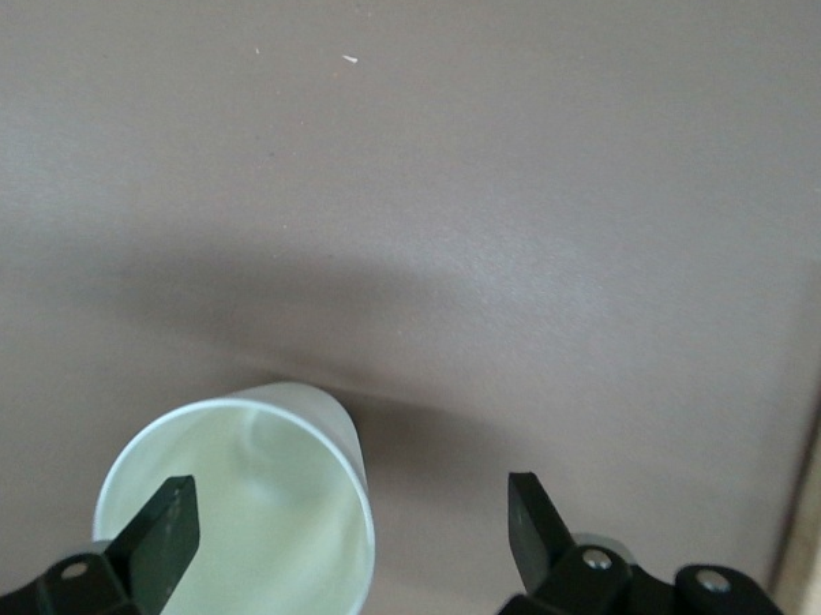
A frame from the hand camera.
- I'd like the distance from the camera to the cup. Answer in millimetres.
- 218mm
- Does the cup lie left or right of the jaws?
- left
